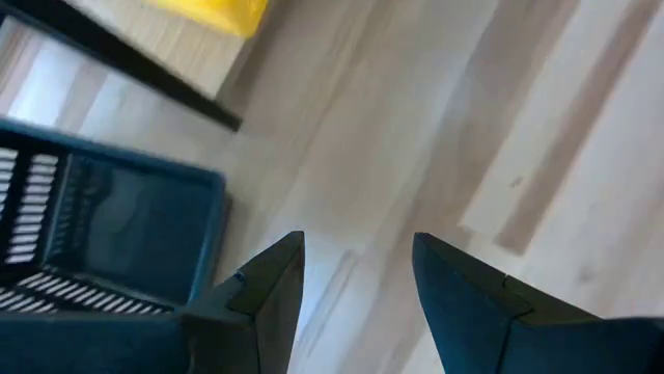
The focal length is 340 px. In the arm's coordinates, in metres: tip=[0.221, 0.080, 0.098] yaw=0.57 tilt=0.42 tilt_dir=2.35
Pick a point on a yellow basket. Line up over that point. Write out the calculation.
Yellow basket: at (241, 21)
Going straight down, the gripper lands at: (366, 230)
Gap right in the image ≈ -0.065 m
Gap up in the image ≈ 0.113 m
Image right, in the arm's axes = (cos(yaw), sin(yaw)) = (cos(0.57), sin(0.57)) = (0.842, 0.540)
Image up, in the arm's axes = (-sin(yaw), cos(yaw)) = (-0.540, 0.842)
Move = gap right * image right + gap up * image up = -0.065 * (0.842, 0.540) + 0.113 * (-0.540, 0.842) = (-0.116, 0.060) m
New position = tip + move = (0.221, 0.080) + (-0.116, 0.060) = (0.105, 0.140) m
Distance to move = sqrt((-0.116)^2 + 0.060^2) = 0.131 m
Already lined up (within 0.02 m)? 0.131 >= 0.02, so no
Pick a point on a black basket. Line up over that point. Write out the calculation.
Black basket: at (114, 212)
Going straight down, the gripper lands at: (366, 230)
Gap right in the image ≈ -0.179 m
Gap up in the image ≈ 0.012 m
Image right, in the arm's axes = (cos(yaw), sin(yaw)) = (cos(0.57), sin(0.57)) = (0.842, 0.540)
Image up, in the arm's axes = (-sin(yaw), cos(yaw)) = (-0.540, 0.842)
Move = gap right * image right + gap up * image up = -0.179 * (0.842, 0.540) + 0.012 * (-0.540, 0.842) = (-0.157, -0.087) m
New position = tip + move = (0.221, 0.080) + (-0.157, -0.087) = (0.064, -0.007) m
Distance to move = sqrt((-0.157)^2 + (-0.087)^2) = 0.179 m
Already lined up (within 0.02 m)? 0.179 >= 0.02, so no
